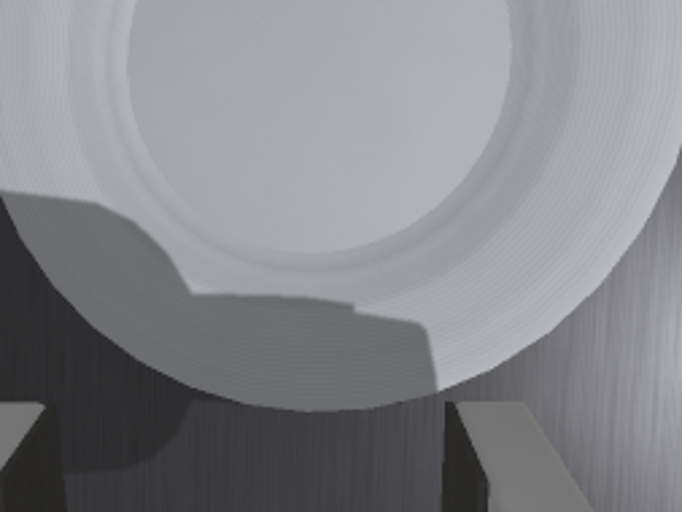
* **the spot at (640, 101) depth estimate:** 6.6 in.
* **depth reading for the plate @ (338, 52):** 7.3 in.
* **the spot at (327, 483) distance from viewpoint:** 7.8 in.
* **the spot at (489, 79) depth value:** 7.1 in.
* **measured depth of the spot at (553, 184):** 6.8 in.
